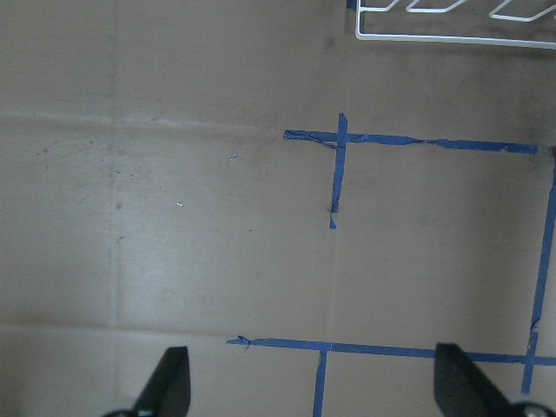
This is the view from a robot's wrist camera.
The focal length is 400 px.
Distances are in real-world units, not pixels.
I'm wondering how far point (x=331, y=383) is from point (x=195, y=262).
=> As the crow flies, point (x=195, y=262) to point (x=331, y=383) is 21.4 cm.
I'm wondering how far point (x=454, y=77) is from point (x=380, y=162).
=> As the crow flies, point (x=380, y=162) to point (x=454, y=77) is 11.9 cm.
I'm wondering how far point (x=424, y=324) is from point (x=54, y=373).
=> As the crow flies, point (x=54, y=373) to point (x=424, y=324) is 44.3 cm.
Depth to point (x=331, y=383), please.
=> The distance from the camera to point (x=331, y=383) is 47.7 cm.
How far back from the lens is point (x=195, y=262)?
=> The range from the camera to point (x=195, y=262) is 46.4 cm.
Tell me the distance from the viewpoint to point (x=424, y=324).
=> From the lens, point (x=424, y=324) is about 46.6 cm away.
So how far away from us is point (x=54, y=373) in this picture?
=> From the lens, point (x=54, y=373) is about 48.4 cm away.
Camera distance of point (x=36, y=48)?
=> Point (x=36, y=48) lies at roughly 44.0 cm from the camera.
